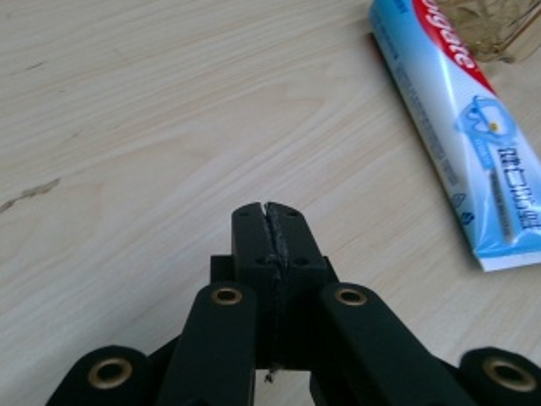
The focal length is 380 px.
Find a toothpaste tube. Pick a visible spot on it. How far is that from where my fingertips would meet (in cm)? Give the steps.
Where the fingertips would meet: at (263, 234), depth ≈ 11.4 cm
Toothpaste tube: at (522, 229), depth ≈ 17.0 cm
Forward = object depth - fingertip depth = 17.0 - 11.4 = 5.6 cm
Right of the fingertips ≈ 12.2 cm
Down from the fingertips ≈ 0.1 cm
Total distance = √(forward² + right² + down²) = √(5.6² + 12.2² + 0.1²) = 13.4 cm
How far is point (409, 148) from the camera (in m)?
0.209
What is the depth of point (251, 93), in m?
0.219
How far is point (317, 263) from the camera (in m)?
0.080
